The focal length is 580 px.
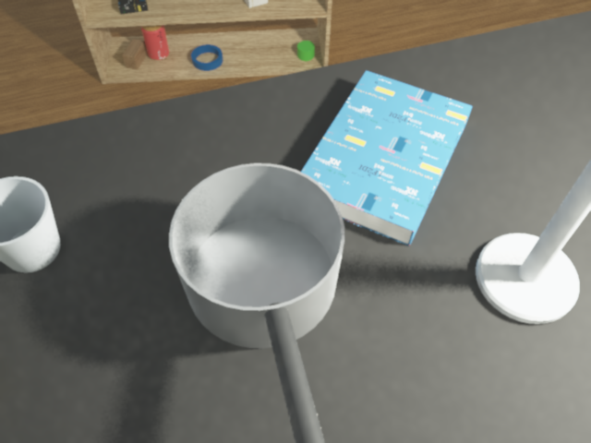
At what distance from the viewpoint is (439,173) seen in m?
0.683

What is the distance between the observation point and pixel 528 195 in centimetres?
70.5

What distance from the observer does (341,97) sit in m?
0.799

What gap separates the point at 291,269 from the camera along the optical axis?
2.102 feet

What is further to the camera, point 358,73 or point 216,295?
point 358,73

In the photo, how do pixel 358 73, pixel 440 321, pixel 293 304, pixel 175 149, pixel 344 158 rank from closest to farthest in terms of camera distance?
pixel 293 304
pixel 440 321
pixel 344 158
pixel 175 149
pixel 358 73

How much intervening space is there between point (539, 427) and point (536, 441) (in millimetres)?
14

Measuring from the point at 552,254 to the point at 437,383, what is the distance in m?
0.172

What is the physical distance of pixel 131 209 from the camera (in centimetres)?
69.1

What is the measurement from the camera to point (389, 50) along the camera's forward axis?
6.171 ft

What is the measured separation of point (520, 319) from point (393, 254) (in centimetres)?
15.0

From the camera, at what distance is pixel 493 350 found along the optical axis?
0.593 metres

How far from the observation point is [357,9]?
2001mm

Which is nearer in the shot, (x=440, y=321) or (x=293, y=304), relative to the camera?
(x=293, y=304)

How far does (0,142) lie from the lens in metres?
0.749

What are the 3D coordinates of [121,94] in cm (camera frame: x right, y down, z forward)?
(-53.1, -38.7, 175.9)

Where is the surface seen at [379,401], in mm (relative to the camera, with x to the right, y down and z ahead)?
(82, 175, 563)

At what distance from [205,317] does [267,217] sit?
158 millimetres

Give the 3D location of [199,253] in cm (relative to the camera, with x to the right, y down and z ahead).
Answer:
(-10.8, 3.6, 65.2)

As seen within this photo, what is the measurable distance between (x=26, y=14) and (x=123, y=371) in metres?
1.806

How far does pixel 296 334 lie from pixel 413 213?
0.627 feet

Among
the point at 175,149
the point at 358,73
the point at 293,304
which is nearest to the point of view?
the point at 293,304
